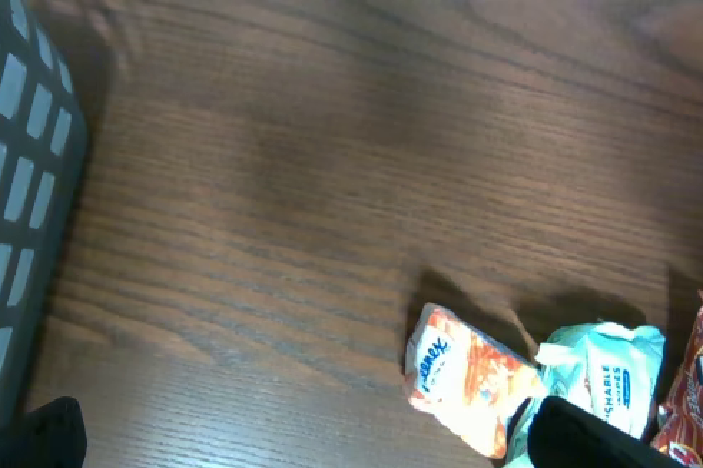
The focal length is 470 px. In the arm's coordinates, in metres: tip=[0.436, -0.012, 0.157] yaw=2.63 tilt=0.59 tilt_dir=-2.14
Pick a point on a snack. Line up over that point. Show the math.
Snack: at (471, 381)
Where the gripper would land: (293, 359)
Gap right in the picture ≈ 0.084 m
Gap up in the picture ≈ -0.007 m
Picture right, in the arm's axes = (cos(yaw), sin(yaw)) = (cos(2.63), sin(2.63)) = (-0.872, 0.490)
Picture up, in the arm's axes = (-sin(yaw), cos(yaw)) = (-0.490, -0.872)
Move = gap right × picture right + gap up × picture up = 0.084 × (-0.872, 0.490) + (-0.007) × (-0.490, -0.872) = (-0.070, 0.047) m
Goal = tip + move = (0.436, -0.012) + (-0.070, 0.047) = (0.366, 0.035) m
Length of the move = √((-0.070)² + 0.047²) = 0.084 m
Lined up before moving (within 0.02 m)? 0.084 ≥ 0.02, so no
